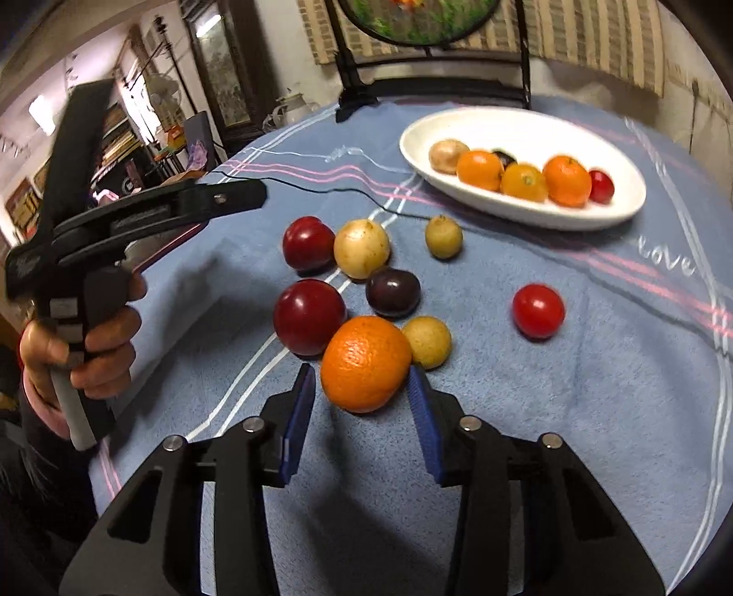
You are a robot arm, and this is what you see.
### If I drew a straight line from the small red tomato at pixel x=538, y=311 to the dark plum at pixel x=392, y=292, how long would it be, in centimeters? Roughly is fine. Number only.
8

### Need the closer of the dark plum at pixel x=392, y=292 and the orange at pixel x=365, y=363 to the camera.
orange

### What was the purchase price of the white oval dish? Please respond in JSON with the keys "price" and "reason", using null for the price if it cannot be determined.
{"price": null, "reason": "The purchase price cannot be determined from the photo."}

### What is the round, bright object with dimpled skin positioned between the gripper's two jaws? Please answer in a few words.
An orange citrus fruit

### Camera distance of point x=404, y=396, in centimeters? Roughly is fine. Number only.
13

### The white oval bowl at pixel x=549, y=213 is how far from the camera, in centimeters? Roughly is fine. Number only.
14

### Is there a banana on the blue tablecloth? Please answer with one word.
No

